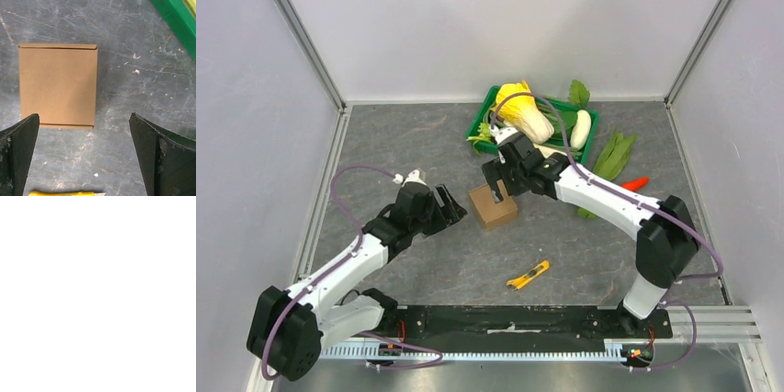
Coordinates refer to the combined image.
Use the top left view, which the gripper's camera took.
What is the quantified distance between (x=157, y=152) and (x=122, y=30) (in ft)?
0.70

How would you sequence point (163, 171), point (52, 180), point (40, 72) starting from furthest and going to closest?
point (52, 180) → point (40, 72) → point (163, 171)

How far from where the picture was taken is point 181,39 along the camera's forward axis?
25.2cm

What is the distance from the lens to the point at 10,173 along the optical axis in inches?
3.51

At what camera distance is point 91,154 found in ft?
0.96

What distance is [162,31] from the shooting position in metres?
0.26

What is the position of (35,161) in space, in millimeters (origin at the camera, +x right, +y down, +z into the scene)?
(-118, 119, 291)

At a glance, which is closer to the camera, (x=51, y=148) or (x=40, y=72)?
(x=40, y=72)

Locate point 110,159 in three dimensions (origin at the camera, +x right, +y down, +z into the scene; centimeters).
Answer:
(2.3, 11.3, 29.6)

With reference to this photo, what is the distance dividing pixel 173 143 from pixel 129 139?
0.705 ft

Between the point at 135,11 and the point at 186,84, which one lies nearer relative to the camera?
the point at 135,11

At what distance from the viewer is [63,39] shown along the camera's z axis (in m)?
0.26

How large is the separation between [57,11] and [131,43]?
0.422ft

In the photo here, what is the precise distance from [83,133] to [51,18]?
0.20 metres

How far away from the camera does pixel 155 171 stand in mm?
98

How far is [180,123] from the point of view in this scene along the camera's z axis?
289 millimetres

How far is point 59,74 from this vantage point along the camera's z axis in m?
0.20
